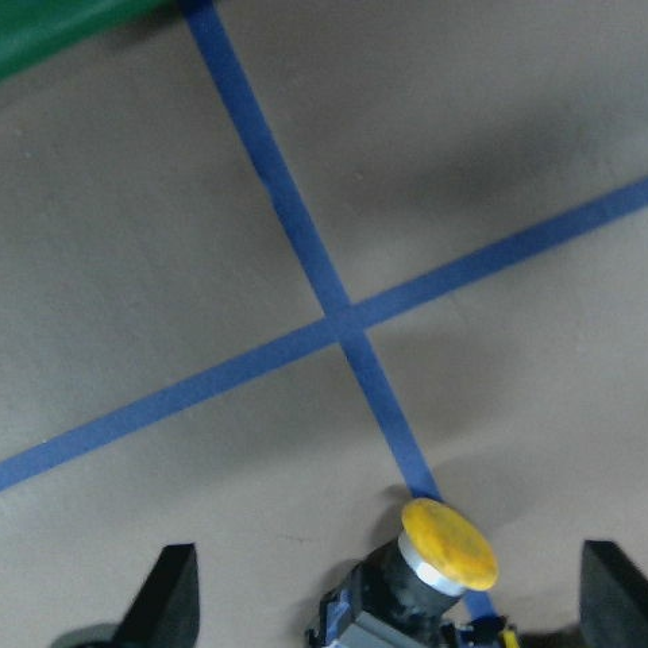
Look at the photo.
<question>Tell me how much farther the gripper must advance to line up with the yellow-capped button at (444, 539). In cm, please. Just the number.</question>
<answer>4.7</answer>
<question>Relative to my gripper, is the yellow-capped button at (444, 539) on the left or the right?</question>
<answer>right</answer>
